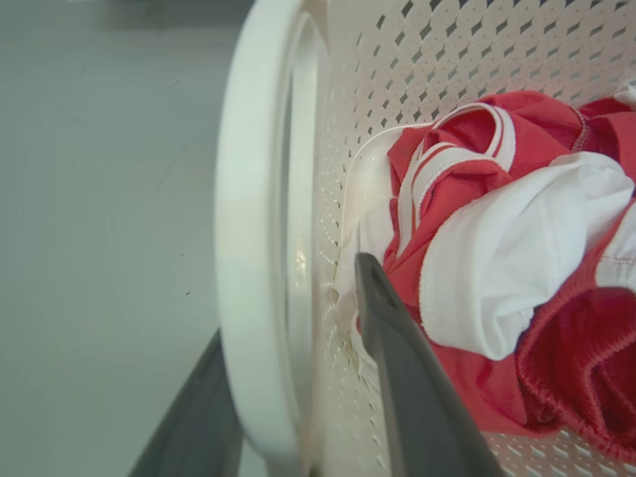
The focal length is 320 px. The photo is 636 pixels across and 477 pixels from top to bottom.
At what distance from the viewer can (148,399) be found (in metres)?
0.216

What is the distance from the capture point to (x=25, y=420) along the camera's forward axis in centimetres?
21.3

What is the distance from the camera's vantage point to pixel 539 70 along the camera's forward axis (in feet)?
0.602

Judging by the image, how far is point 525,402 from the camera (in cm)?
14.4

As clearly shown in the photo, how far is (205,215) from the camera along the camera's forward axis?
236 mm

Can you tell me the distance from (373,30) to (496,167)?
82mm

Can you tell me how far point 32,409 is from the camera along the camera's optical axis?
21.4cm

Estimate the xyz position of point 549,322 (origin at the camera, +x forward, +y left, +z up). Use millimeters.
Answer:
(144, -106, -38)

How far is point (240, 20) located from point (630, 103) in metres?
0.270

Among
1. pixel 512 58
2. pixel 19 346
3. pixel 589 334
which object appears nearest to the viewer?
pixel 589 334

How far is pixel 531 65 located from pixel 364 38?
0.105 meters

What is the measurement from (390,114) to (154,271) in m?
0.193

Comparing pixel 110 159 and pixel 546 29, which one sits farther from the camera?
pixel 110 159

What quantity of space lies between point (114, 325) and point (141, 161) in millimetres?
123

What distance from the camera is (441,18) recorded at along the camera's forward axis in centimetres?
14.9

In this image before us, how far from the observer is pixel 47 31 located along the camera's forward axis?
260 mm

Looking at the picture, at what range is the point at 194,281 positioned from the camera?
0.227 metres

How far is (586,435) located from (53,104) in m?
0.401

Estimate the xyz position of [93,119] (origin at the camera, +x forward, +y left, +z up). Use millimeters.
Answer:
(250, 176, 93)

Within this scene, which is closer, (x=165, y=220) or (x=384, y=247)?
(x=384, y=247)

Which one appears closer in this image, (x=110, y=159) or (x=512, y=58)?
(x=512, y=58)

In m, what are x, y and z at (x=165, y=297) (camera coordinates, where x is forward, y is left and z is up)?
(0.226, 0.108, -0.042)

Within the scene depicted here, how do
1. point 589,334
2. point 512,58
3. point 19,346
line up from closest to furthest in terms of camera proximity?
point 589,334 → point 512,58 → point 19,346
